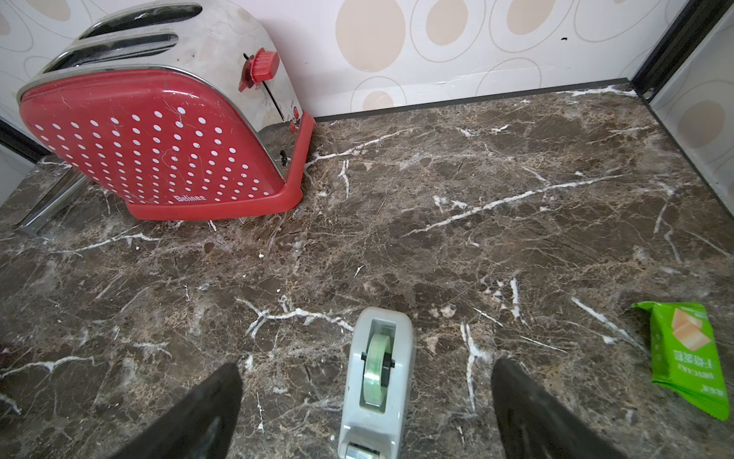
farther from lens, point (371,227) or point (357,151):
point (357,151)
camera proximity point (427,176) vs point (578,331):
point (578,331)
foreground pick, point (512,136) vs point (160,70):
point (160,70)
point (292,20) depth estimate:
0.38 meters
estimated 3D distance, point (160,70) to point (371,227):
0.26 meters
